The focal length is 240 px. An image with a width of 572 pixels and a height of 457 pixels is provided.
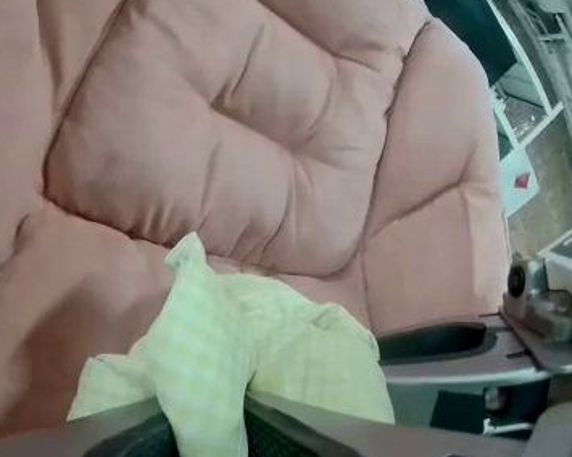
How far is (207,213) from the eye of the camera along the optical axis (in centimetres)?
21.3

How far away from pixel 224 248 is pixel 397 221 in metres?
0.230

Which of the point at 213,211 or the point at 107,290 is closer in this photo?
the point at 107,290

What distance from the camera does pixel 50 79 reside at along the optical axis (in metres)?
0.100

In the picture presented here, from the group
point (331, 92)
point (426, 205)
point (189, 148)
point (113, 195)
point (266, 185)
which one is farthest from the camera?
point (426, 205)

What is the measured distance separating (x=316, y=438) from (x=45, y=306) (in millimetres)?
144

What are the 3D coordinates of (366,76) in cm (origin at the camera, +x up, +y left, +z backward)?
(19.6, -11.1, -30.7)

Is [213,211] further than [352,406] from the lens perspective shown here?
Yes

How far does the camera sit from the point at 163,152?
173 millimetres

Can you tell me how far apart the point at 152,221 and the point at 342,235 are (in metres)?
0.219

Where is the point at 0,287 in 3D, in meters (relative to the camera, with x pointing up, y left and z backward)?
(-0.023, 0.137, -0.065)

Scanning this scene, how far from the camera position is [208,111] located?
0.692ft

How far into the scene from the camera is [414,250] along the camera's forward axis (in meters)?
0.300

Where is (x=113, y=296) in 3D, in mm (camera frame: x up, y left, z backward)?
(-43, 111, -127)

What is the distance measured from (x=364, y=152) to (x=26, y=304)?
0.357m

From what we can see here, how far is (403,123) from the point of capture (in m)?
0.341

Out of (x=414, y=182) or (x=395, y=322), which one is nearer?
(x=395, y=322)

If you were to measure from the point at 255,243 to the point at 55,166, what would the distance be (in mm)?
197

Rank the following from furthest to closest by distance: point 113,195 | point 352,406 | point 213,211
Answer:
point 213,211 > point 113,195 > point 352,406

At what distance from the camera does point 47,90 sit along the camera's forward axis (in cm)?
9.9

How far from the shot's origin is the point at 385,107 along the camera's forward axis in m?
0.337

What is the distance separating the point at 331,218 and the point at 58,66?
289 millimetres

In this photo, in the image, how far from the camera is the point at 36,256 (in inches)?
3.64
